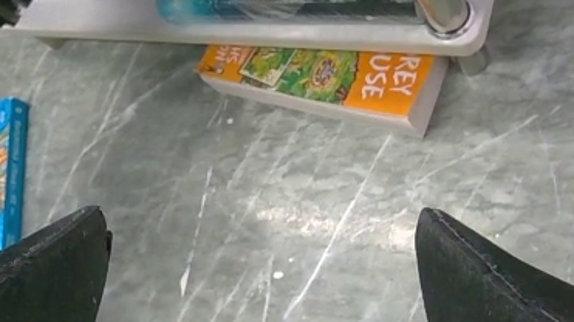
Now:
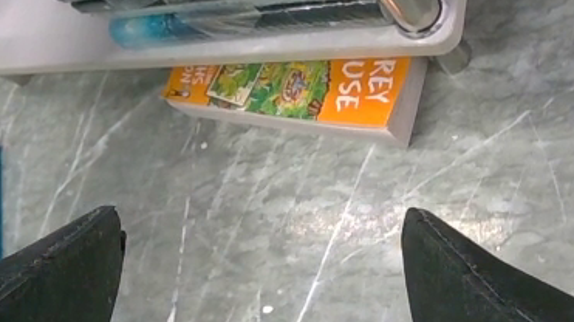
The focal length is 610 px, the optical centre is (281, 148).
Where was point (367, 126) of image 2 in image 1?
[389, 114]
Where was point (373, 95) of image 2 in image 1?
[397, 87]
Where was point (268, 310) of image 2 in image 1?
[278, 276]
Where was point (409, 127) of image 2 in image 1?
[426, 120]
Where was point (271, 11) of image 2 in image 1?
[315, 1]
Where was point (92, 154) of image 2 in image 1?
[119, 119]
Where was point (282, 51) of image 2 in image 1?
[316, 40]
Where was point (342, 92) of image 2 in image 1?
[368, 82]
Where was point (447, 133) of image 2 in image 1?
[460, 129]
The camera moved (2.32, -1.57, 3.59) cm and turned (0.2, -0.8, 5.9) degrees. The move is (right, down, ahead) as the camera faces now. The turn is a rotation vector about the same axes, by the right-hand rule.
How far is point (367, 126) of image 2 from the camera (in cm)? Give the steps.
Match in image 1: (389, 114)
Lens distortion: small
Without the rotation = (389, 114) rotated by (-0.2, 0.8, -5.9) degrees = (394, 105)
Disparity in x = 394 - 367 = 27 px
Pixels from centre = 394 - 281 = 113 px
Depth = (focal length · move right - pixels from centre · move ahead) / disparity = (610 · 2.32 - 113 · 3.59) / 27 = (1415.2 - 405.67) / 27 = 1009.53 / 27 = 37.4 cm
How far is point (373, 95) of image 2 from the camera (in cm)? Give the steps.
Match in image 1: (397, 87)
Lens distortion: small
Without the rotation = (397, 87) rotated by (-0.2, 0.8, -5.9) degrees = (399, 77)
Disparity in x = 399 - 373 = 26 px
Pixels from centre = 399 - 281 = 118 px
Depth = (focal length · move right - pixels from centre · move ahead) / disparity = (610 · 2.32 - 118 · 3.59) / 26 = (1415.2 - 423.62) / 26 = 991.58 / 26 = 38.1 cm
